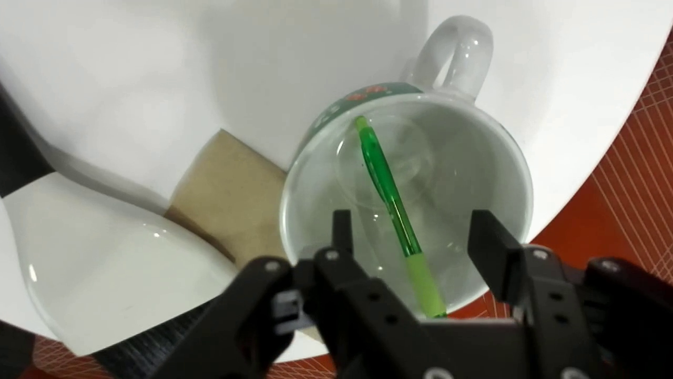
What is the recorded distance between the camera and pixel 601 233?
0.61 metres

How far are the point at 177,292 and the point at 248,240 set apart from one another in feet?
0.19

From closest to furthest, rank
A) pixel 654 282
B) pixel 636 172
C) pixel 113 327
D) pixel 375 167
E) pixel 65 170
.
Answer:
pixel 654 282 → pixel 375 167 → pixel 65 170 → pixel 113 327 → pixel 636 172

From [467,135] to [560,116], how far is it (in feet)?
0.31

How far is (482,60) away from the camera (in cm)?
17.6

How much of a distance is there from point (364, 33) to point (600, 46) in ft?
0.49

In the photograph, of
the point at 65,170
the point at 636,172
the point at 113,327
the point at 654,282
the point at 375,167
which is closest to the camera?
the point at 654,282

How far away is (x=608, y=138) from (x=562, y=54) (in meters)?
0.07

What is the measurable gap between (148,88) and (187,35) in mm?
41

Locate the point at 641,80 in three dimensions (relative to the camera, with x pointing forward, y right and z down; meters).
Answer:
(0.253, 0.197, -0.073)

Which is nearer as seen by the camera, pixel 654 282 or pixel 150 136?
pixel 654 282

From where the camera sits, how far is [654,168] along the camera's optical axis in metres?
0.56

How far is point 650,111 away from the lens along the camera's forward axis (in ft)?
1.73

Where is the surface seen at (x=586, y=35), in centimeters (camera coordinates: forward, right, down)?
(23.6, 15.1, -9.5)

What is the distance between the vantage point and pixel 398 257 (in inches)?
9.41

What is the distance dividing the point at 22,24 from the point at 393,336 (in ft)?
0.86

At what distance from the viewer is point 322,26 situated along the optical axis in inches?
8.76

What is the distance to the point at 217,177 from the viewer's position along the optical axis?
0.25 m

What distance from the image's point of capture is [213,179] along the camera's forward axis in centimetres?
25.4

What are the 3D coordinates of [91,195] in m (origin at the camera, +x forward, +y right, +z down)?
(0.240, -0.154, 0.003)

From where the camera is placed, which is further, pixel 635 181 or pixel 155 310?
pixel 635 181

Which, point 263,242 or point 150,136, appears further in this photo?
point 263,242

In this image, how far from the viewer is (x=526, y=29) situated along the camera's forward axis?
0.23 metres
